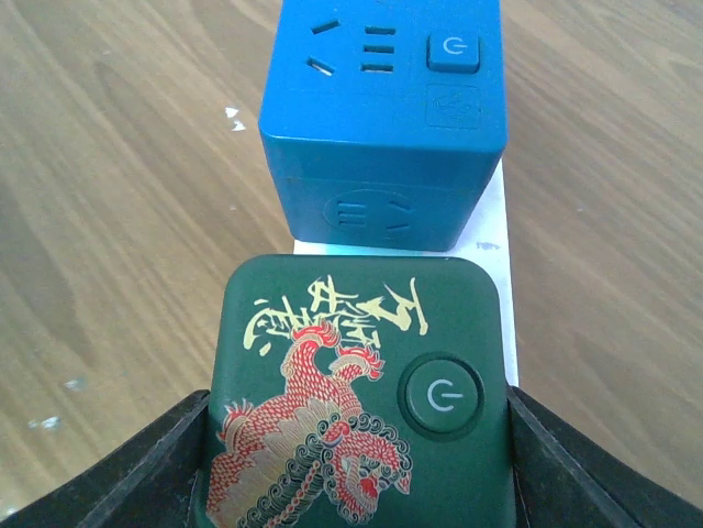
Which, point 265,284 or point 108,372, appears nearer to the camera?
point 265,284

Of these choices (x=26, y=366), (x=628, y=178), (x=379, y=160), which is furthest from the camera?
(x=628, y=178)

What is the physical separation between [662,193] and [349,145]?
0.183m

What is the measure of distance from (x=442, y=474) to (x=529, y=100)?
204 mm

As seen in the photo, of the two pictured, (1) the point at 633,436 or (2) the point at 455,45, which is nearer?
(2) the point at 455,45

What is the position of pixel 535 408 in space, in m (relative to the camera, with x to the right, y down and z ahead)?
(0.035, 0.027, 0.081)

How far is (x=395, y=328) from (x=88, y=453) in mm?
136

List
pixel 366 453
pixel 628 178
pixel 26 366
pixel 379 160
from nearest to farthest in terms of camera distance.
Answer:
pixel 366 453
pixel 379 160
pixel 26 366
pixel 628 178

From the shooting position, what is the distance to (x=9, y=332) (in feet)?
0.546

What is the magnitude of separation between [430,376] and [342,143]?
0.055 metres

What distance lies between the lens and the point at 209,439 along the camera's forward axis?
0.080m

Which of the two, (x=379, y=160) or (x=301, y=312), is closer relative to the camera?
(x=301, y=312)

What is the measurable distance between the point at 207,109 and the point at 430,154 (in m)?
0.149

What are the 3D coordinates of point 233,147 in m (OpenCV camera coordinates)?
(-0.056, -0.055, 0.202)

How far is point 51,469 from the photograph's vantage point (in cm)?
15.0

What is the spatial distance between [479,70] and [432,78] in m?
0.012

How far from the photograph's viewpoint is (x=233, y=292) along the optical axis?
3.40 inches

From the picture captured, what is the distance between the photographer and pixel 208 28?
228 millimetres

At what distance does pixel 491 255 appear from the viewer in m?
0.159

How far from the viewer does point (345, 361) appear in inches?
3.17

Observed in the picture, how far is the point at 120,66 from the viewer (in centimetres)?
21.6

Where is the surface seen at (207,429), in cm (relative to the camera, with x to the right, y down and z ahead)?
(-2.8, 3.1, 8.1)

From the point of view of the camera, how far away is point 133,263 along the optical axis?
0.179 meters
